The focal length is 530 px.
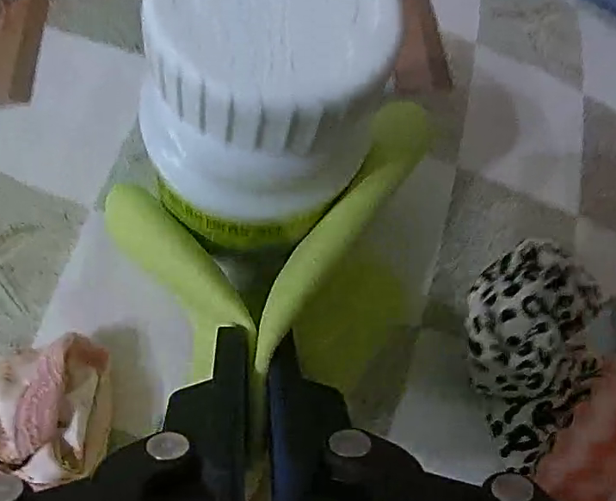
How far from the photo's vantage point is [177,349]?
0.556ft

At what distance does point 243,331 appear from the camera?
0.120m

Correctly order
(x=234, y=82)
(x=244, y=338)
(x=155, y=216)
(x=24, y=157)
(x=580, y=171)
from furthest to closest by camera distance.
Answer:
(x=580, y=171), (x=24, y=157), (x=155, y=216), (x=244, y=338), (x=234, y=82)

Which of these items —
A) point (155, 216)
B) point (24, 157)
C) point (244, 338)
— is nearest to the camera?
point (244, 338)

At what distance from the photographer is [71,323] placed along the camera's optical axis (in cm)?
16.4

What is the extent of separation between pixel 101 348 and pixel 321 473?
0.327ft

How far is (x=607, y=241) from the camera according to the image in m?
0.211

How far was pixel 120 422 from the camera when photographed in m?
0.159

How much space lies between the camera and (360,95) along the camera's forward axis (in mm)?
89

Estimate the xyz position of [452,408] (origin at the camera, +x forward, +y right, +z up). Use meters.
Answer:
(0.181, 0.053, -0.057)

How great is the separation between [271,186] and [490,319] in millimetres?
83

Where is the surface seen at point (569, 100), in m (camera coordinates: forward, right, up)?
(0.228, 0.130, 0.070)

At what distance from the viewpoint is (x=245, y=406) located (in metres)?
0.097

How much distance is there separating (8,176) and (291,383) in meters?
0.135

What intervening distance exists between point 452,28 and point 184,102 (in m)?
0.181

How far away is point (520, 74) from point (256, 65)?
187mm

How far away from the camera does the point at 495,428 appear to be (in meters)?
0.160

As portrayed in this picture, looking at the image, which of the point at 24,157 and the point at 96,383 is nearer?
the point at 96,383

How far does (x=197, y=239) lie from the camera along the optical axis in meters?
0.144

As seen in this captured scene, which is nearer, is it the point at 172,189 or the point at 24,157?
the point at 172,189

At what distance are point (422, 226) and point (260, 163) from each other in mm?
108

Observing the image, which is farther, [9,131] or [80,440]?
[9,131]

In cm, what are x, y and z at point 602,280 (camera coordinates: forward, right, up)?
(20.6, 13.0, -1.5)
